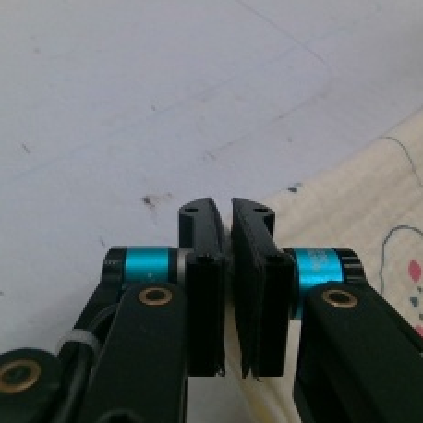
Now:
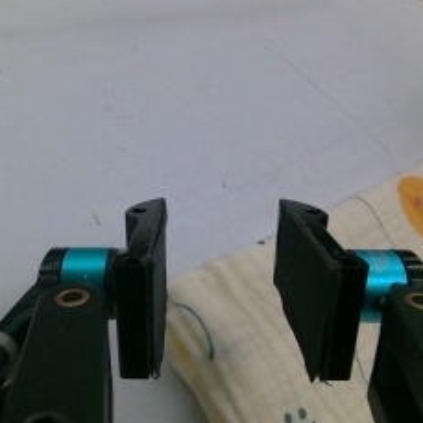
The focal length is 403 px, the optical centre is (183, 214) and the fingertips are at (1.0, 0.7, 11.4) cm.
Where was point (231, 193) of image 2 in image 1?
[161, 114]
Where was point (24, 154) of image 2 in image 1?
out of view
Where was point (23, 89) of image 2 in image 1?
out of view
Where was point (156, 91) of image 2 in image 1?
[85, 31]
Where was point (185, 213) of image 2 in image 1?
[114, 135]
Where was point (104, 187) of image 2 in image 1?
[34, 120]
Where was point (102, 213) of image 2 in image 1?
[31, 142]
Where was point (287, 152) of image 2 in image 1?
[220, 74]
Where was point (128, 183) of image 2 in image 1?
[57, 115]
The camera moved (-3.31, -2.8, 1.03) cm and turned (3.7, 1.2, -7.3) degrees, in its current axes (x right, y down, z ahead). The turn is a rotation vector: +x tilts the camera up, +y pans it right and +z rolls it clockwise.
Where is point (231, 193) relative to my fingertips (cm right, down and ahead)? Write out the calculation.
Same point in image 1: (161, 114)
Lens distortion: small
Without the rotation = (161, 114) rotated by (-3.7, -1.2, 7.3) degrees = (164, 139)
Parallax in x = 164 - 231 = -67 px
Pixels from centre = 164 - 183 = -19 px
Depth = (focal length · move right - pixels from centre · move ahead) / parallax = (403 · (-3.31) - (-19) · 1.03) / (-67) = (-1333.93 - (-19.57)) / (-67) = -1314.36 / (-67) = 19.6 cm
Right of the camera = (x - centre x) · depth / focal length = (231 - 183) · 19.6 / 403 = 2.3 cm
Down from the camera = (y - centre y) · depth / focal length = (193 - 214) · 19.6 / 403 = -1.0 cm
Offset = (right, down, depth) - fingertips = (2.3, -1.0, 19.6) - (1.0, 0.7, 11.4) = (1.3, -1.7, 8.2) cm
Between the fingers? no
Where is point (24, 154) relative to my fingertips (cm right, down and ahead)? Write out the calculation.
Same point in image 1: out of view, so can't triangulate
Depth ≈ 17.3 cm
Right of the camera = (x - centre x) · depth / focal length = (24 - 183) · 17.3 / 403 = -6.8 cm
Down from the camera = (y - centre y) · depth / focal length = (154 - 214) · 17.3 / 403 = -2.6 cm
Offset = (right, down, depth) - fingertips = (-6.8, -2.6, 17.3) - (1.0, 0.7, 11.4) = (-7.8, -3.3, 5.9) cm
Between the fingers? no
